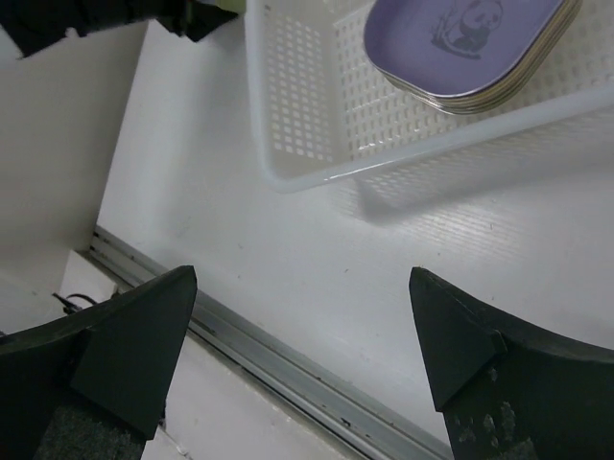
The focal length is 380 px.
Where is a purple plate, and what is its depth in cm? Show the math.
Position in the image: (451, 48)
Opposite edges: (366, 48), (530, 48)
Apparent size = 530 − 366 = 164 px
Actual size ≈ 12.8 cm
Depth = focal length × actual size / apparent size = 380 × 12.8 / 164 = 29.7 cm
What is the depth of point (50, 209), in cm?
71.0
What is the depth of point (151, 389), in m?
0.11
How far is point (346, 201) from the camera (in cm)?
41.1
